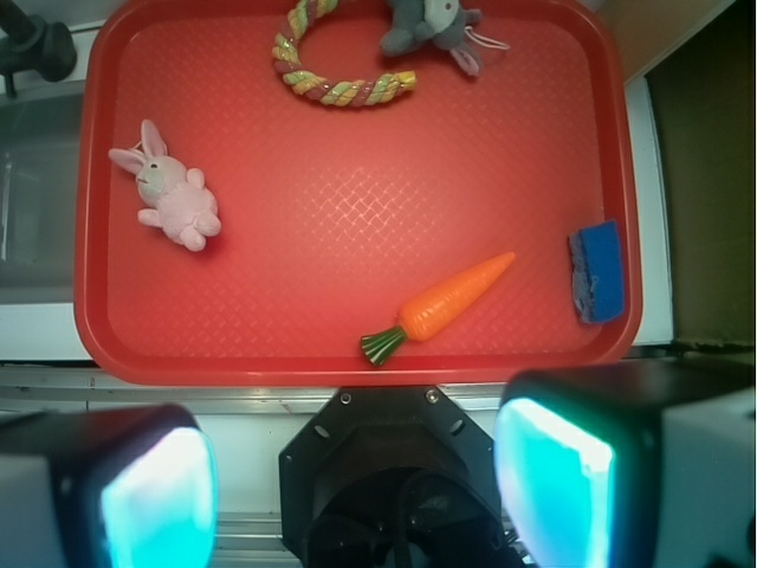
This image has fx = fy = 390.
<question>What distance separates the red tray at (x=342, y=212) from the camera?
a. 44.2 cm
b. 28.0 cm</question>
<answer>b. 28.0 cm</answer>
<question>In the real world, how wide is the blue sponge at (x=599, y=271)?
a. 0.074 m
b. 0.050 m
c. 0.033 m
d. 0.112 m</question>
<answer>c. 0.033 m</answer>
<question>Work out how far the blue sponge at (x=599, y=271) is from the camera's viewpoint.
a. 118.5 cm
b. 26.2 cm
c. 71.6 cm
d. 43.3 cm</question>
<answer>b. 26.2 cm</answer>
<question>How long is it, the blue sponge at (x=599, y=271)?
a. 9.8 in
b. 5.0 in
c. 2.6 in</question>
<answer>c. 2.6 in</answer>
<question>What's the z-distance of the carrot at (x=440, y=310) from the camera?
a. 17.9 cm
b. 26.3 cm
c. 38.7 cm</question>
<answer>b. 26.3 cm</answer>
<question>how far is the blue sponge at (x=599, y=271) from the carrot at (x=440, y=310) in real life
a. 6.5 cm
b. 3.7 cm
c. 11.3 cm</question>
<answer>c. 11.3 cm</answer>
